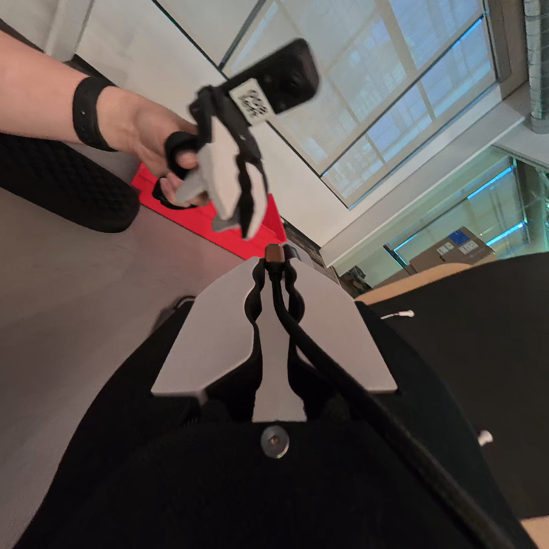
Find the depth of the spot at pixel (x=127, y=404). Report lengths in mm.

61mm.

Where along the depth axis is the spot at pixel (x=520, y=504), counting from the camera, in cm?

24.1cm.

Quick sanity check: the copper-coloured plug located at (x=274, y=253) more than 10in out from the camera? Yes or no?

No.

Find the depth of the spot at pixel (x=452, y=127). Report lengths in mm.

2841mm.

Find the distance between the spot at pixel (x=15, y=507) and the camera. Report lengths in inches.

6.4in.

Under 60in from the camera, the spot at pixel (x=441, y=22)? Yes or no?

No.

